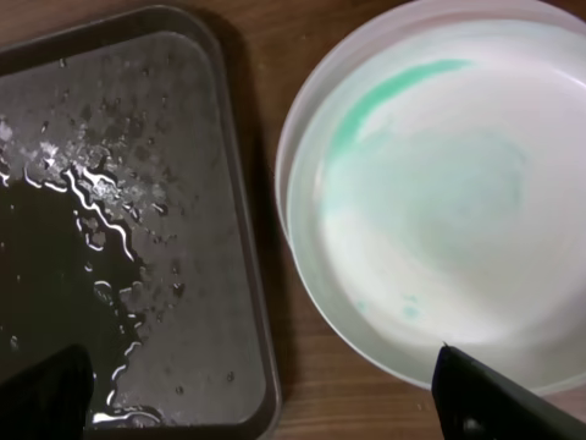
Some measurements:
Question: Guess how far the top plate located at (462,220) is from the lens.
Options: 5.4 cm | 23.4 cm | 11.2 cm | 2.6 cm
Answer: 23.4 cm

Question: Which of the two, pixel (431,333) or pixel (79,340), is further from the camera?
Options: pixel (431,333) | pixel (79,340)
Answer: pixel (79,340)

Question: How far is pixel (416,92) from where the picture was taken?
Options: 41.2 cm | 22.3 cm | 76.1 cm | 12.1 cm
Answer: 22.3 cm

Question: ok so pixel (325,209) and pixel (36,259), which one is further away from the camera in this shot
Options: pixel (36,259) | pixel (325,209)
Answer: pixel (36,259)

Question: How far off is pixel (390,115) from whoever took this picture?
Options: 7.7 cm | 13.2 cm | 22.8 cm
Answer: 22.8 cm

